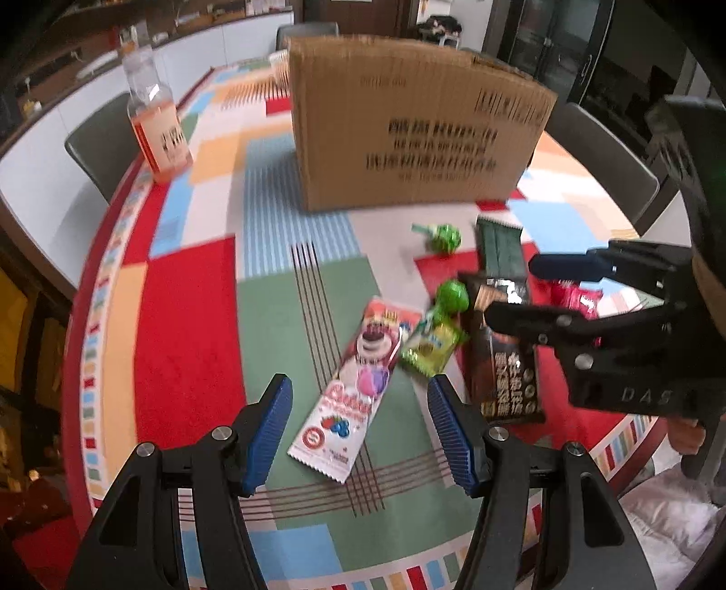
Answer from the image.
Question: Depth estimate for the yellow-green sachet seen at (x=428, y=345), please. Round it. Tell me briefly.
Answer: Along the camera's viewing axis, the yellow-green sachet seen at (x=428, y=345) is 0.18 m out.

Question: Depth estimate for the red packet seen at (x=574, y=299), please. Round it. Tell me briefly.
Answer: Along the camera's viewing axis, the red packet seen at (x=574, y=299) is 0.19 m out.

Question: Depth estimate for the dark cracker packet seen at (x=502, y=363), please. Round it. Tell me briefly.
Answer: Along the camera's viewing axis, the dark cracker packet seen at (x=502, y=363) is 0.17 m out.

